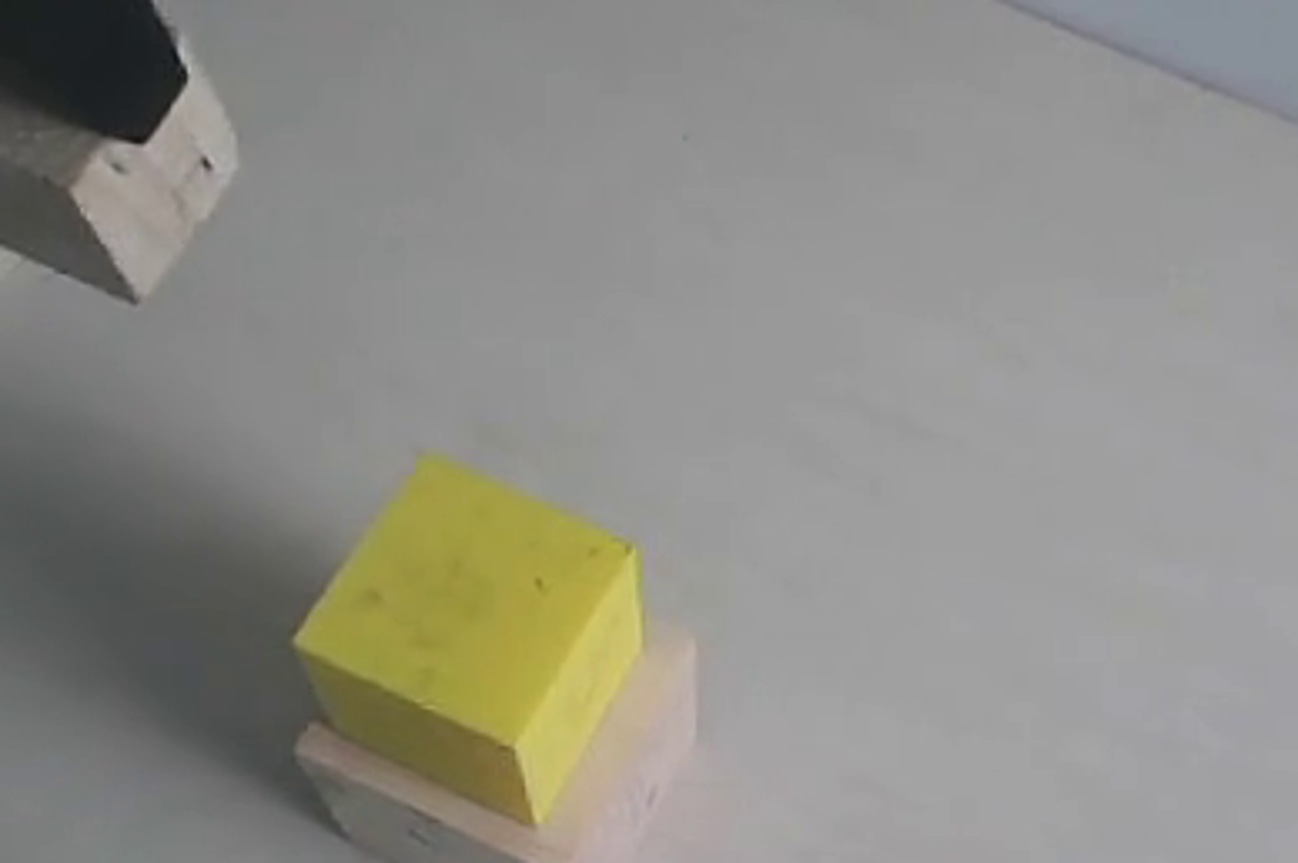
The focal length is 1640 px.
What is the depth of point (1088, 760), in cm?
54.3
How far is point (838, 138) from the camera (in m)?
0.651
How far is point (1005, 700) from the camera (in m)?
0.550
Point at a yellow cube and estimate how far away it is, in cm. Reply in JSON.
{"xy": [476, 640], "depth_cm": 39.5}
